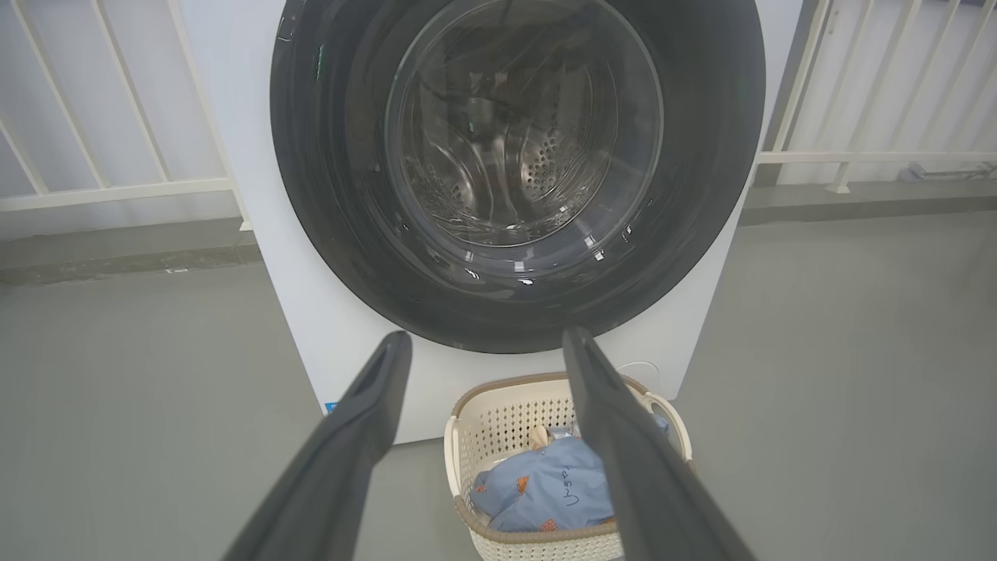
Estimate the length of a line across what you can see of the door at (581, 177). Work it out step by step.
Real size ≈ 46.3 cm
Opposite edges: (282, 177), (746, 177)
Size in pixels = 746 - 282 = 464 px
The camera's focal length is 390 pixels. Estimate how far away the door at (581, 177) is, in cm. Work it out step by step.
Distance = focal length · real size / size in pixels = 390 · 46.3 / 464 = 38.9 cm
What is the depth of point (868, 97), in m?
1.244
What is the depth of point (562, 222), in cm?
48.9
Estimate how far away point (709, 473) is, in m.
0.561
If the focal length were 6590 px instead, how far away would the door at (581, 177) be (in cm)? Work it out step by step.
Distance = focal length · real size / size in pixels = 6590 · 46.3 / 464 = 657.6 cm
